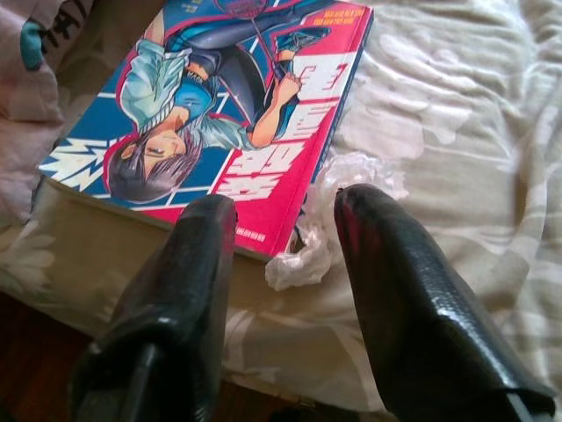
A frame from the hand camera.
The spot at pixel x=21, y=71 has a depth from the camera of 20.4 centimeters.
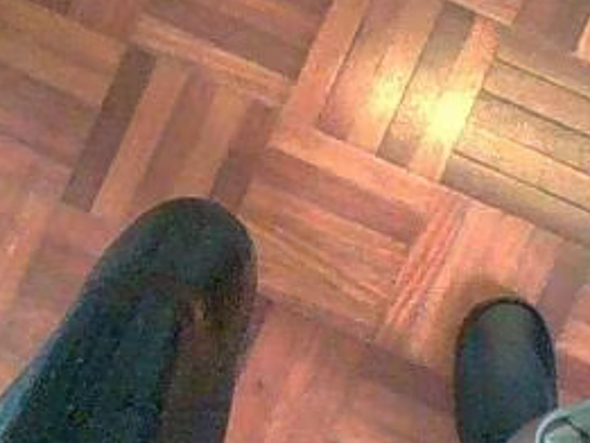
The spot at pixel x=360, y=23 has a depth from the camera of 66.4 centimeters.
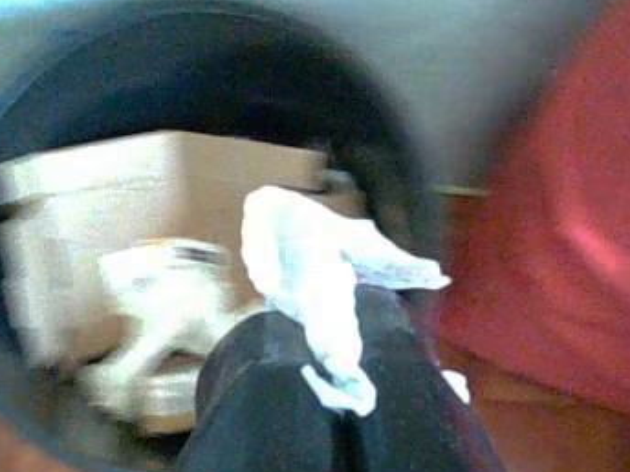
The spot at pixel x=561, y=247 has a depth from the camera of 40.2 centimeters.
